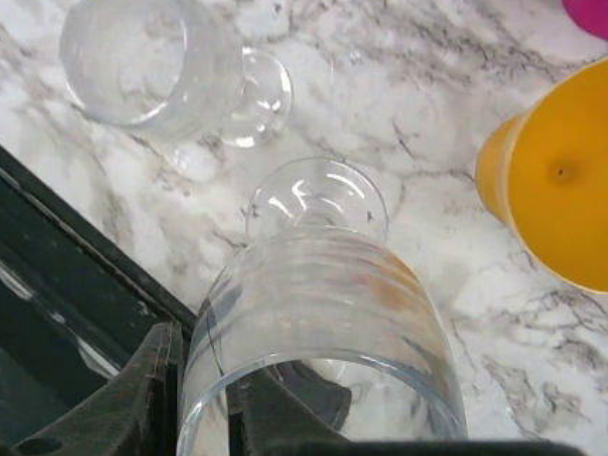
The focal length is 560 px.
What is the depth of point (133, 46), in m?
0.22
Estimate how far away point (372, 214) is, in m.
0.38
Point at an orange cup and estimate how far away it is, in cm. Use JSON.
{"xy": [605, 181], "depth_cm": 25.1}
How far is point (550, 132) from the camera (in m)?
0.23
